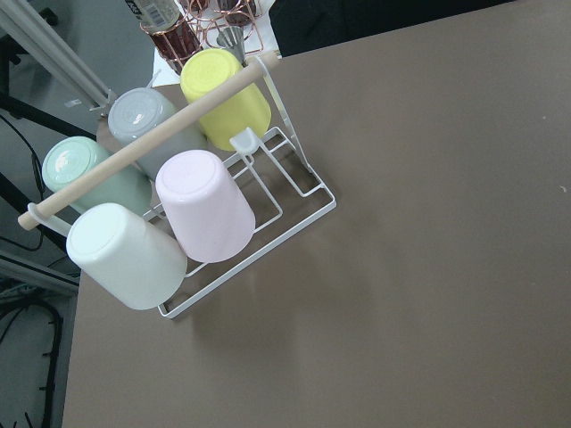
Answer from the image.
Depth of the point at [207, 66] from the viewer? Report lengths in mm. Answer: 368 mm
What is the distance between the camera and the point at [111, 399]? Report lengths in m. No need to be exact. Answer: 0.44 m
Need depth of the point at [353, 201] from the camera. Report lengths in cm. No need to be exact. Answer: 46 cm
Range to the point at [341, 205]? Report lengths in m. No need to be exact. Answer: 0.46 m
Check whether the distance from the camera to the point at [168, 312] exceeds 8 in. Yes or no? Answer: yes
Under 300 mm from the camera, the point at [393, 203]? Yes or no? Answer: no
